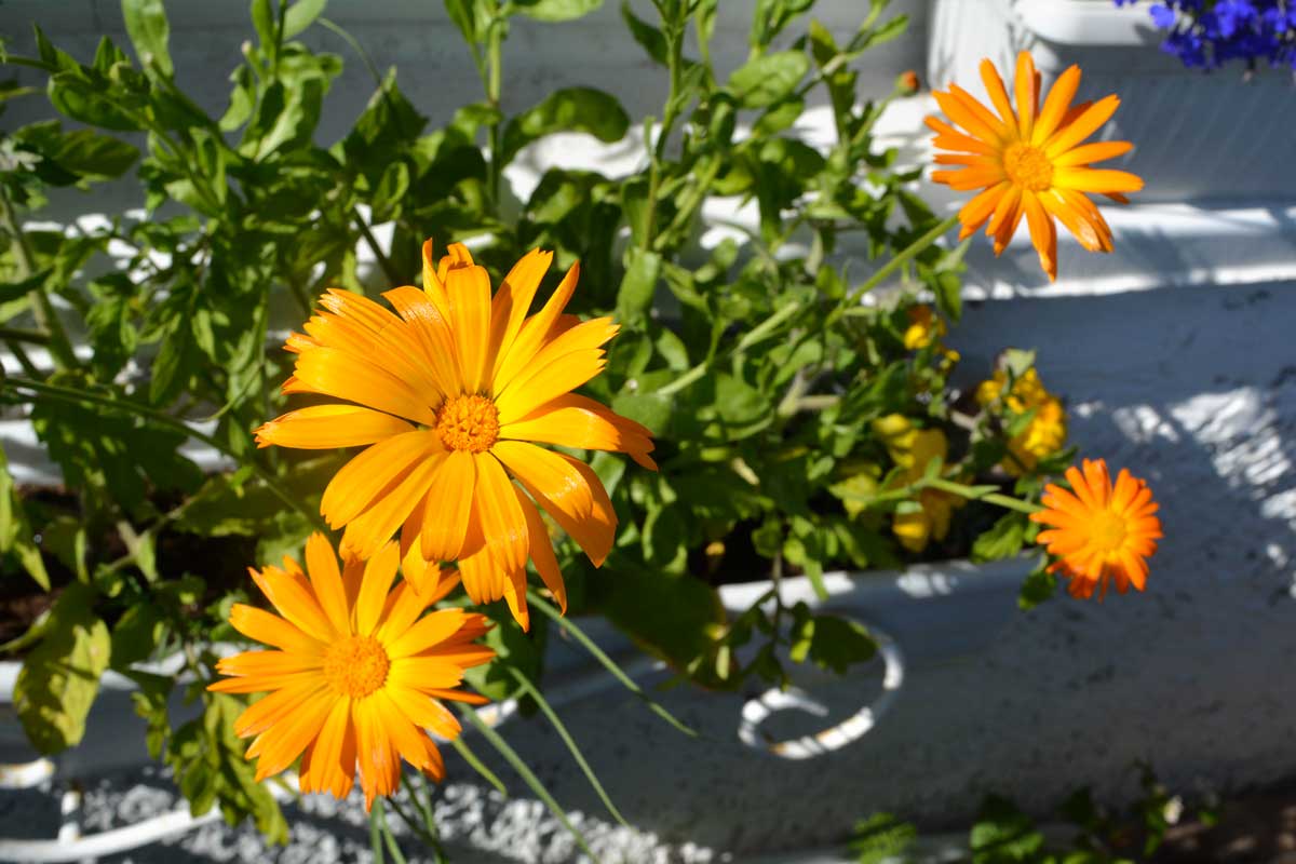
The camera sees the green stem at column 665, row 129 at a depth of 42.0 cm.
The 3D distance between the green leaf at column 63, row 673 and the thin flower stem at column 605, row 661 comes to 18.4 cm.
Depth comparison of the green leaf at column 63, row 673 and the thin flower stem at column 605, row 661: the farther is the green leaf.
